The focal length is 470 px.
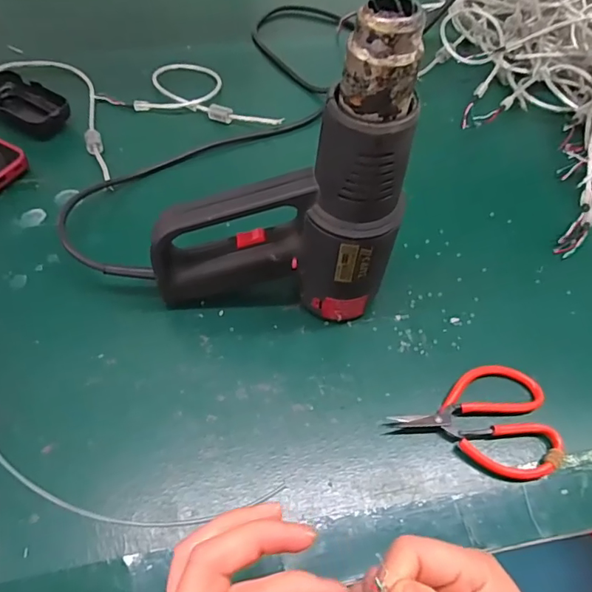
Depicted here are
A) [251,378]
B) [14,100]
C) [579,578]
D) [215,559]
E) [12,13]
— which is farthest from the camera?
[579,578]

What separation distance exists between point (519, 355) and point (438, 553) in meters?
0.215

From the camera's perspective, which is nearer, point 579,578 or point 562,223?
point 562,223

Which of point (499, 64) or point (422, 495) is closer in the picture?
point (422, 495)

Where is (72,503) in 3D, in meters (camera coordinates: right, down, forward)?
(-0.146, 0.136, 0.305)

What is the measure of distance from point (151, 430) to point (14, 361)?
0.409ft

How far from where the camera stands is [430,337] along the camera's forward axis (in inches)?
15.44

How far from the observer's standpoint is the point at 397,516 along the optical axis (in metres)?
0.314

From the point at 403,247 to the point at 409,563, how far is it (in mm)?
289

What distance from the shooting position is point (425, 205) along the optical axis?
47.2 cm

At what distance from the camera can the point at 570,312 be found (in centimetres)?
41.2

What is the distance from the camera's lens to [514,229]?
461 millimetres

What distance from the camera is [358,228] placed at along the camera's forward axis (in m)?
0.308

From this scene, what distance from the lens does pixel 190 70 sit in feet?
1.881

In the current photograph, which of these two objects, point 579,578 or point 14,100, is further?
point 579,578

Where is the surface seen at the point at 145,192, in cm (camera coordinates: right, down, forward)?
(-15.1, -10.4, 47.4)

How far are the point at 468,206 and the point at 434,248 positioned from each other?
0.225 ft

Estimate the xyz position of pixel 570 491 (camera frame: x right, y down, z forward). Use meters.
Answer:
(0.186, 0.133, 0.328)

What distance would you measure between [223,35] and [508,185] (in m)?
0.418

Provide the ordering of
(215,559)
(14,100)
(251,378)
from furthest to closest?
(14,100), (251,378), (215,559)

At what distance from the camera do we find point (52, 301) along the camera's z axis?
392 millimetres

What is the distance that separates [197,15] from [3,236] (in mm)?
435

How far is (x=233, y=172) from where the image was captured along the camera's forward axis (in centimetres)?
48.6
